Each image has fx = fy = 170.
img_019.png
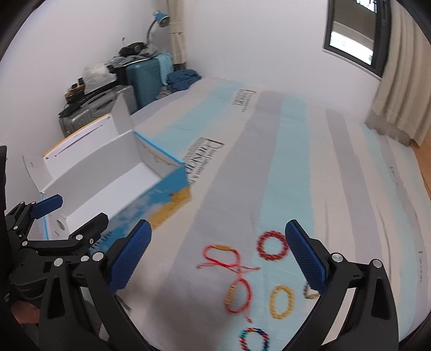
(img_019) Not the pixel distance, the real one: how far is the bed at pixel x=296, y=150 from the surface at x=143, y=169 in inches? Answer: 21.9
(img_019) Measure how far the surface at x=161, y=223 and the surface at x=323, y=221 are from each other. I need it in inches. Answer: 16.5
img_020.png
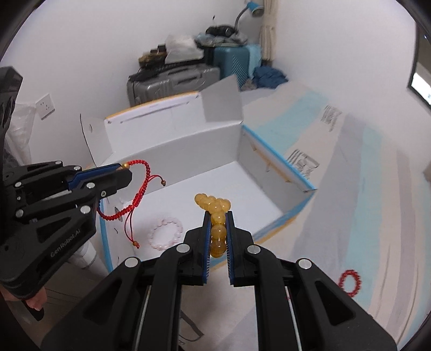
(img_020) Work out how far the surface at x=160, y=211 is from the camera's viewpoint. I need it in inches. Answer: 13.6
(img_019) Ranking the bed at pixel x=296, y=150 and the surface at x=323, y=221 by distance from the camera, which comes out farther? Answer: bed at pixel x=296, y=150
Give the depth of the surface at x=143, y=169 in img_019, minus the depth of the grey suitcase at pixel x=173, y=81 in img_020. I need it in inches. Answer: -5.6
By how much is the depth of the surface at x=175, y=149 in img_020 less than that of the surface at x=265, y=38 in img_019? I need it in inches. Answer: 17.0
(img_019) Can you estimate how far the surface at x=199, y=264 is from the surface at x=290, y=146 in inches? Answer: 21.3
